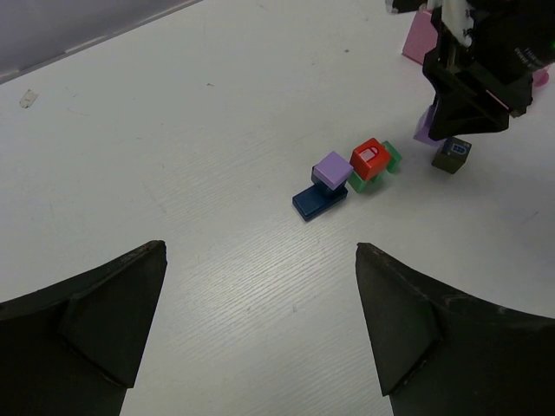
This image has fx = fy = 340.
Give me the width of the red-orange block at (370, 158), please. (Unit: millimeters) 39 millimeters or so.
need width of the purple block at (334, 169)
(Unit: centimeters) Maybe 3 centimeters.
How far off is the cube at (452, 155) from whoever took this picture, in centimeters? Its depth is about 39 centimeters.
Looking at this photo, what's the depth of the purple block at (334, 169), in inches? Approximately 14 inches.
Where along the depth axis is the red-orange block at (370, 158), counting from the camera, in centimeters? 36 centimeters.
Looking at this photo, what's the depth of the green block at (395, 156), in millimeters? Roughly 393 millimeters from the viewpoint.
